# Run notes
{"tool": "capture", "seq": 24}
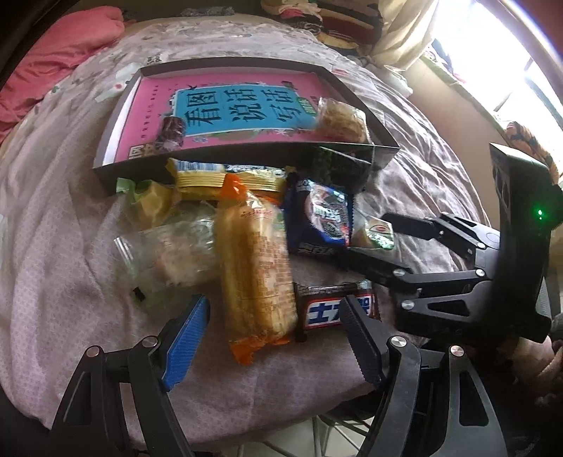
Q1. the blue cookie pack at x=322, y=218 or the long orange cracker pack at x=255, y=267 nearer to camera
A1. the long orange cracker pack

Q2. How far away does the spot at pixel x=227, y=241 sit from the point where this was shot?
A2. 4.5 inches

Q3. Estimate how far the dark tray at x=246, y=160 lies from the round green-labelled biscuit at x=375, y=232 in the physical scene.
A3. 4.6 inches

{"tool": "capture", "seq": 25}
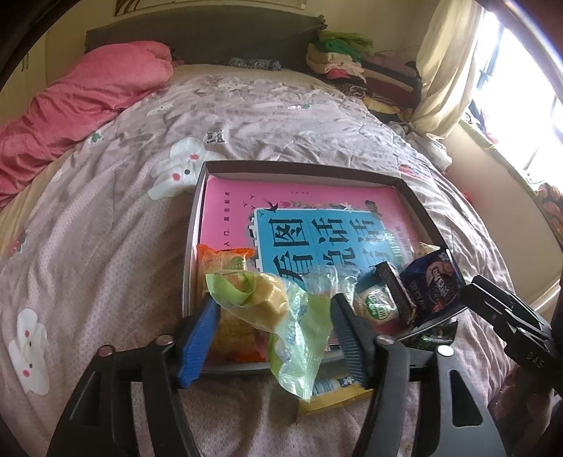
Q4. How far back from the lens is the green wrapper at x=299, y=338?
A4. 4.5 inches

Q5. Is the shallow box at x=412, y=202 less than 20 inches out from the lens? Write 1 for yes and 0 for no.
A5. 1

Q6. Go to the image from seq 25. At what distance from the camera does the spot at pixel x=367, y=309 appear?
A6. 6.3 inches

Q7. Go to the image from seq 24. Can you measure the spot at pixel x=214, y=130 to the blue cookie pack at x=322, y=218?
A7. 5.5 inches

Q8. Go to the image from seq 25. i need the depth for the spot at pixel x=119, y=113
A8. 16.3 inches

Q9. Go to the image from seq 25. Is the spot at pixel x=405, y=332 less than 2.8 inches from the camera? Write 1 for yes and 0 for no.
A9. 0

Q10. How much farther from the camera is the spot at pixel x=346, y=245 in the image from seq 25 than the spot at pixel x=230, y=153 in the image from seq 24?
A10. 3.3 inches

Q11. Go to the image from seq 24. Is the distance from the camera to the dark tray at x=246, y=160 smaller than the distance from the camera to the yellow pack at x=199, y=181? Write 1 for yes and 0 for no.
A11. 0

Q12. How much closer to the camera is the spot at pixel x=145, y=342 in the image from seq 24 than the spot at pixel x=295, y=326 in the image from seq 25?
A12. 1.9 inches

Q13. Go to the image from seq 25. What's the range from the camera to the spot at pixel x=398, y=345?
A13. 2.6 inches

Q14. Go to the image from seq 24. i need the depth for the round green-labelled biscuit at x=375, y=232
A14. 6.4 inches

